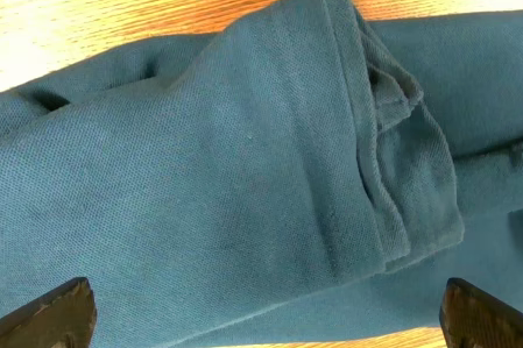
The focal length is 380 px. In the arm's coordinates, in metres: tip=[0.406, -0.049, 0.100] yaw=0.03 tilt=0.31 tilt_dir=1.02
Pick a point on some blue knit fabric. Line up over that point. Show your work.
Blue knit fabric: at (235, 171)
Spot straight below the gripper: (237, 199)
Error right in the image ≈ -0.001 m
Error up in the image ≈ 0.014 m
Image right, in the arm's axes = (cos(yaw), sin(yaw)) = (cos(0.03), sin(0.03)) = (1.000, 0.030)
Image up, in the arm's axes = (-sin(yaw), cos(yaw)) = (-0.030, 1.000)
Move = error right × image right + error up × image up = -0.001 × (1.000, 0.030) + 0.014 × (-0.030, 1.000) = (-0.001, 0.014) m
New position = tip + move = (0.406, -0.049) + (-0.001, 0.014) = (0.405, -0.035) m
Distance to move = √((-0.001)² + 0.014²) = 0.014 m
Already lined up (within 0.02 m)? 0.014 < 0.02, so yes
